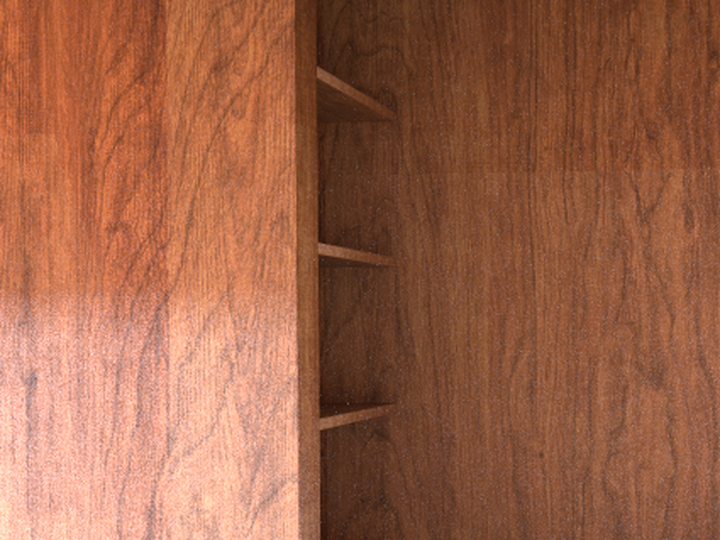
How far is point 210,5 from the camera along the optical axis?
3.20m

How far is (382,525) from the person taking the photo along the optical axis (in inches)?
155

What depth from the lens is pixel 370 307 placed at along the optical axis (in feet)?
13.0

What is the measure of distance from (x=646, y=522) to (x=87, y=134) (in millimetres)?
1652

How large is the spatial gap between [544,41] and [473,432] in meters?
1.02

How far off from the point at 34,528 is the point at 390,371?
3.45ft

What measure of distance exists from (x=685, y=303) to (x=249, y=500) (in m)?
1.27

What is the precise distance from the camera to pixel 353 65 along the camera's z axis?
13.1ft

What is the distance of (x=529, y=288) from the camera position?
12.6 feet

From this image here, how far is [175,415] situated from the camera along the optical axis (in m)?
3.19

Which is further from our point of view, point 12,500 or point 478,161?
point 478,161

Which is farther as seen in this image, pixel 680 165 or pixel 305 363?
pixel 680 165

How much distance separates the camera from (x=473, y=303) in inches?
153

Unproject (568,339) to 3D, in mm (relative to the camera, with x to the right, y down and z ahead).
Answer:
(531, 177, 3816)

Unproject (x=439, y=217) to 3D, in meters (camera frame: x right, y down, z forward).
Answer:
(0.21, -0.14, 3.92)

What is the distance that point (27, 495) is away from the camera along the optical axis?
326cm

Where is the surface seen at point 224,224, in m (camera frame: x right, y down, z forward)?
(-0.27, -0.09, 3.17)

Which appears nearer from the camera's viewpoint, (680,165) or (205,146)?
(205,146)

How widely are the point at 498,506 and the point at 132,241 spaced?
1.23m

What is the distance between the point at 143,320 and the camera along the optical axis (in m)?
3.21

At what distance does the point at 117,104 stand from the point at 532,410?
131 cm
